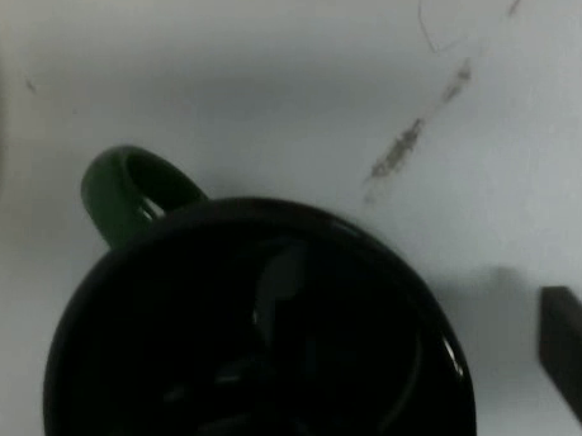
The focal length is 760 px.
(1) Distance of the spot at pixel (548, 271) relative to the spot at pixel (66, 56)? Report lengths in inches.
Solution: 6.0 inches
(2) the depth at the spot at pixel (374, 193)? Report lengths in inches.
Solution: 8.6 inches
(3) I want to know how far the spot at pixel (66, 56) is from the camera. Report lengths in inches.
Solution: 9.1 inches
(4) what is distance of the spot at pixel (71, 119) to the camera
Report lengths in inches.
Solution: 9.1 inches
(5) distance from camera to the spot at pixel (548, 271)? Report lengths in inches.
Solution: 8.4 inches
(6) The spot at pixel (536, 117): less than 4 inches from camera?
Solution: no
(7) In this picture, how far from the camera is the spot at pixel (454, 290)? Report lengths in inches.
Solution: 8.6 inches
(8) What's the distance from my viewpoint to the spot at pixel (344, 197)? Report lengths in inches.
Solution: 8.7 inches
